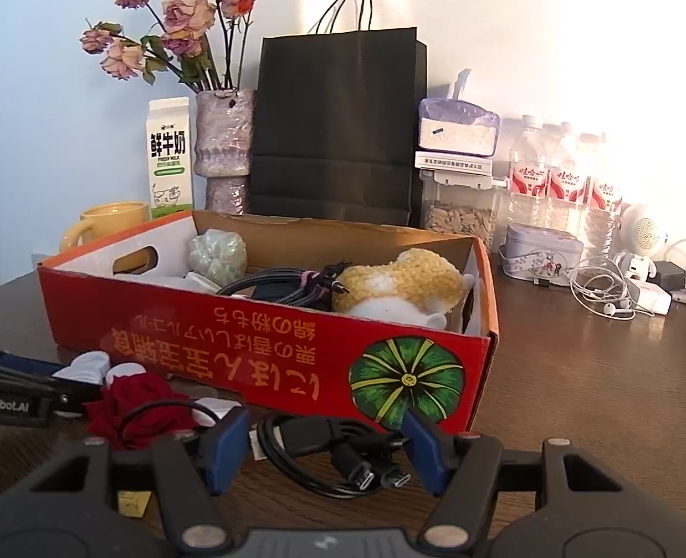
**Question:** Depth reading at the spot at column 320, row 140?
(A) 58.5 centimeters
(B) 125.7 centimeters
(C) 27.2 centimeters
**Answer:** (A)

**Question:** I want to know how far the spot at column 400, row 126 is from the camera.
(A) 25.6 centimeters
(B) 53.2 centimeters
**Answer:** (B)

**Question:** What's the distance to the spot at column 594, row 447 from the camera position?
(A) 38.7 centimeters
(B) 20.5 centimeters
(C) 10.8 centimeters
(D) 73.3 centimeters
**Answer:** (B)

